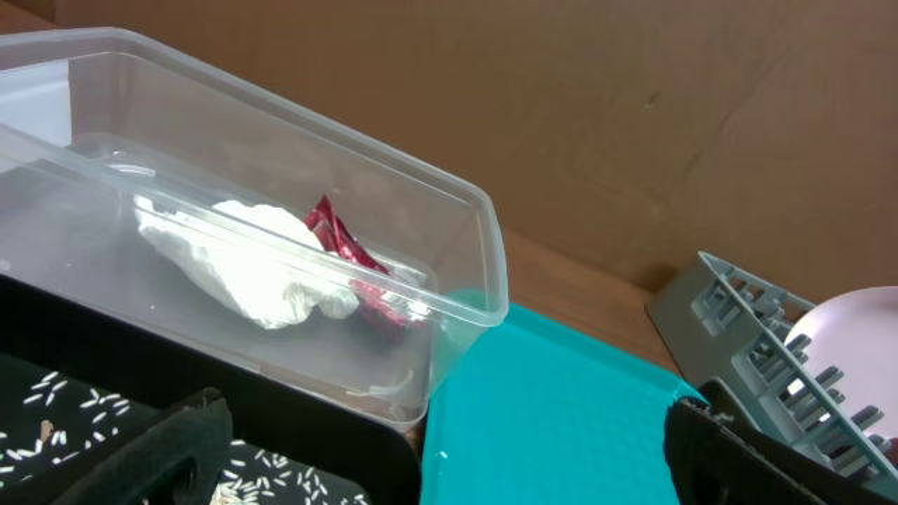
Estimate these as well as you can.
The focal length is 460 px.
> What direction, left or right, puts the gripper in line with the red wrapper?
Left
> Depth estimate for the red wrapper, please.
24.7 cm
